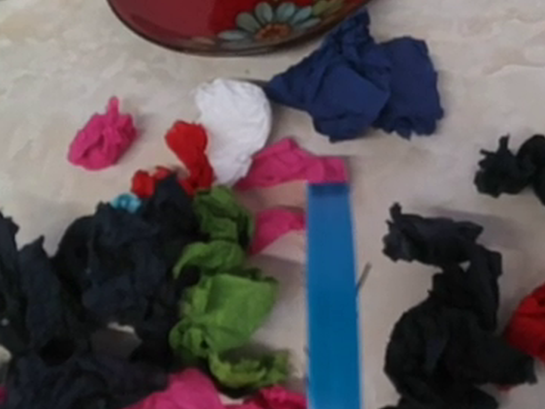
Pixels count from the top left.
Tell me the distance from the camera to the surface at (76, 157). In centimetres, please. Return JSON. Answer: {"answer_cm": 34.4}
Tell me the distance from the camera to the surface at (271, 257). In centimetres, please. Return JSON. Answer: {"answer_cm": 30.6}
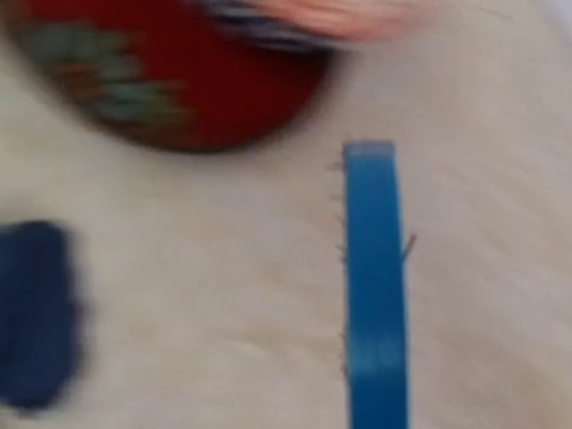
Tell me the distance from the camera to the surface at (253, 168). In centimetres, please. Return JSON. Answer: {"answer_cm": 32.1}
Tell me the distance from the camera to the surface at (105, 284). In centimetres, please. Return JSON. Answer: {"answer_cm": 27.7}
